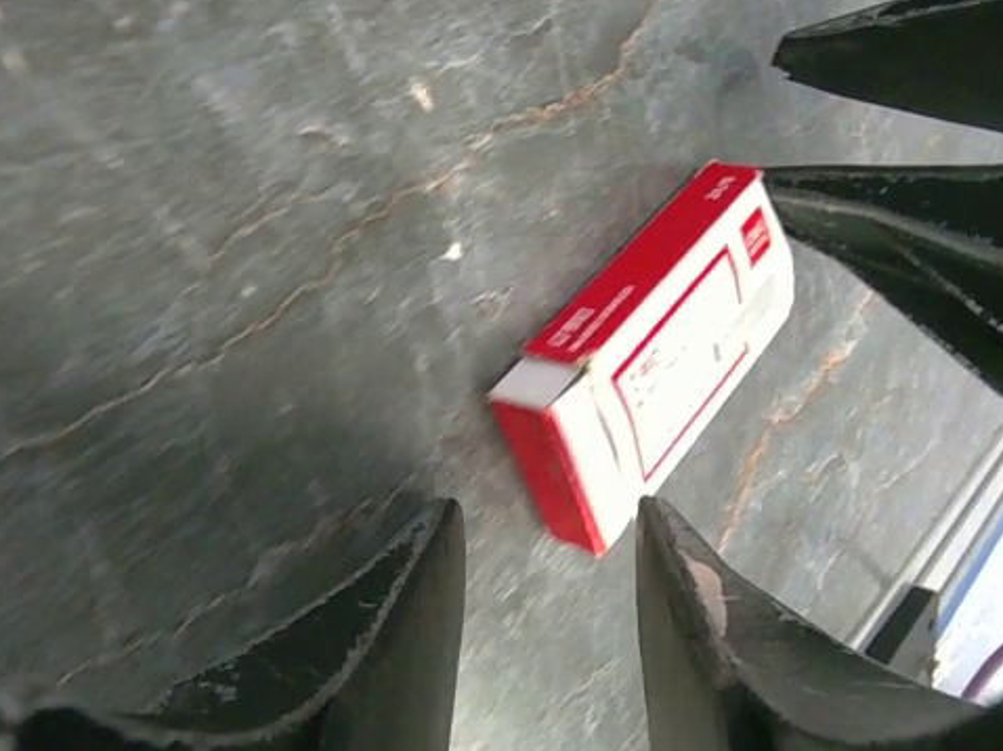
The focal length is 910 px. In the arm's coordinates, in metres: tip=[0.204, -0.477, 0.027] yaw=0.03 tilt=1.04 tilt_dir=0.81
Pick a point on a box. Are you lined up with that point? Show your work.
Box: at (626, 374)
Where the gripper would land, going straight down: (477, 501)
Offset right in the picture ≈ 0.020 m
Offset up in the picture ≈ 0.022 m
Picture right, in the arm's axes = (cos(yaw), sin(yaw)) = (cos(0.03), sin(0.03)) = (1.000, 0.030)
Picture up, in the arm's axes = (-sin(yaw), cos(yaw)) = (-0.030, 1.000)
Move = offset right × picture right + offset up × picture up = 0.020 × (1.000, 0.030) + 0.022 × (-0.030, 1.000) = (0.019, 0.023) m
Goal = tip + move = (0.204, -0.477) + (0.019, 0.023) = (0.223, -0.454) m
Distance to move = √(0.019² + 0.023²) = 0.030 m
Lined up (within 0.02 m)? 0.030 ≥ 0.02, so no
